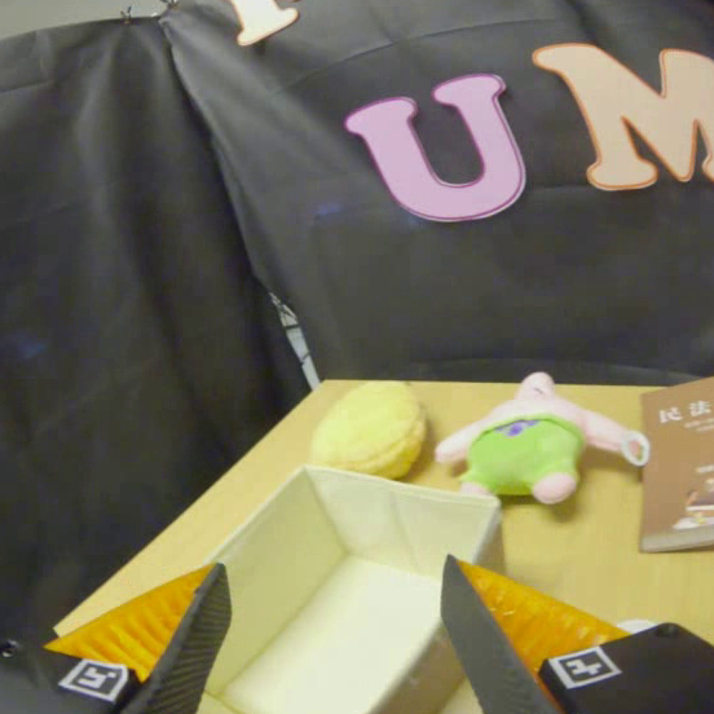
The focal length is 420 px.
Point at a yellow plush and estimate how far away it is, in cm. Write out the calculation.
Position in the image: (369, 428)
Endpoints: (323, 417), (425, 436)
Size in the image = sqrt((425 - 323)**2 + (436 - 417)**2) = 104 px
Actual size ~ 14.2 cm
Distance from the camera = focal length * actual size / size in the image = 420 * 14.2 / 104 = 57.3 cm
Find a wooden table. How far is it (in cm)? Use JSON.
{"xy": [662, 595], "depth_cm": 27.3}
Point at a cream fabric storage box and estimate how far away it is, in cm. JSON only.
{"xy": [339, 622], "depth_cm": 37.8}
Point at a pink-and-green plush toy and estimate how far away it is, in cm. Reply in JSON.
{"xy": [536, 449], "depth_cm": 40.2}
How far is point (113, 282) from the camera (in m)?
0.651
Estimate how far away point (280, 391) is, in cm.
95.1
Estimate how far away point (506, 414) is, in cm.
45.3
